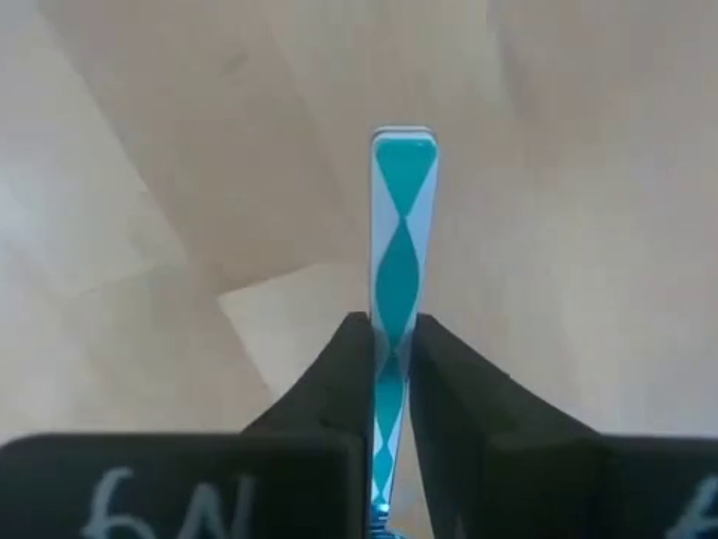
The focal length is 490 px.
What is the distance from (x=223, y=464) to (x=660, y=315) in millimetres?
147

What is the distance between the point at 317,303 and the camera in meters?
0.143

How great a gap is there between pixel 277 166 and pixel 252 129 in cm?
1.1

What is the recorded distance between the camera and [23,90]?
115 mm

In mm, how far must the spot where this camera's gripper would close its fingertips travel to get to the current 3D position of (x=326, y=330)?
42

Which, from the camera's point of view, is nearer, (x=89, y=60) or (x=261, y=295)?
(x=89, y=60)

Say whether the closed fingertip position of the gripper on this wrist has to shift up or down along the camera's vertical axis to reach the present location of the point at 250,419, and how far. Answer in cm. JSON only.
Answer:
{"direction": "down", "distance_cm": 3.4}

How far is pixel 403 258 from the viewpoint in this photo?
0.088 meters

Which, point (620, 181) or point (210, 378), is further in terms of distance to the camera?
point (210, 378)

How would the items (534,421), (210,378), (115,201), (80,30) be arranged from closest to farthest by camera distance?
(534,421)
(80,30)
(115,201)
(210,378)

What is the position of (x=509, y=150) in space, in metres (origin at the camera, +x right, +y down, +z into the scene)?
(0.037, -0.029, 0.121)

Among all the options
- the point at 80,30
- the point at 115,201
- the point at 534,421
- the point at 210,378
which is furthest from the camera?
the point at 210,378

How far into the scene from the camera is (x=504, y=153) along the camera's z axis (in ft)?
0.399

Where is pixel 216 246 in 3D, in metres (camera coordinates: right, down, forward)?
(-0.040, -0.006, 0.135)

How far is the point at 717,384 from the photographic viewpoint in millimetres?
157

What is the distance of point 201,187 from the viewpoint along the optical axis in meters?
0.127

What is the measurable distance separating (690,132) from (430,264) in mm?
70

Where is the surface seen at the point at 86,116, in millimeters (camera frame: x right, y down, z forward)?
(-68, -38, 118)

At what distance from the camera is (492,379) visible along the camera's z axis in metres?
0.077

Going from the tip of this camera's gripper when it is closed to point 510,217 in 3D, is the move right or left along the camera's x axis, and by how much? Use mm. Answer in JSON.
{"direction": "right", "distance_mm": 34}

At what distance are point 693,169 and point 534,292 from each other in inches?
1.93

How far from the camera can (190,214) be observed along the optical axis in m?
0.130

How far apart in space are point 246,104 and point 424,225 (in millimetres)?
59

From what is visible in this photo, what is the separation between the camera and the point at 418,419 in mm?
89

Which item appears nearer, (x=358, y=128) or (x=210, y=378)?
(x=358, y=128)

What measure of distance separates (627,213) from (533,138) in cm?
3.4

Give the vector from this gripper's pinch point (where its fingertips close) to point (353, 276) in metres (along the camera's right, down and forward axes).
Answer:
(-0.008, -0.016, 0.030)
